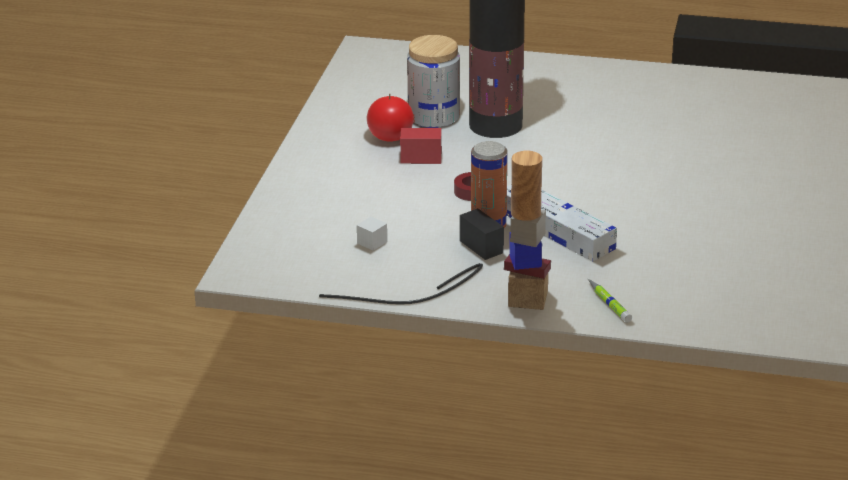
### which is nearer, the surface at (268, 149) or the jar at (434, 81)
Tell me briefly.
It looks like the jar at (434, 81) is nearer.

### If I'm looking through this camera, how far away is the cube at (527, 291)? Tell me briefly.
Depth: 8.3ft.

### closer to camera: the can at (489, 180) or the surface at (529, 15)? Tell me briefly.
The can at (489, 180) is closer.

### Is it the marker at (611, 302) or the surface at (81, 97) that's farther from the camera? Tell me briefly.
Probably the surface at (81, 97).

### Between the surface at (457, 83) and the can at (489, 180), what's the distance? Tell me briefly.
It comes to 1.2ft.

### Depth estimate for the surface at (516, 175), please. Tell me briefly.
It's roughly 8.0ft from the lens.

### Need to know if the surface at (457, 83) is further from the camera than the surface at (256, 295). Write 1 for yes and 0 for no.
1

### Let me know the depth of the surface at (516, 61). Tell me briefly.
It's about 9.5ft away.

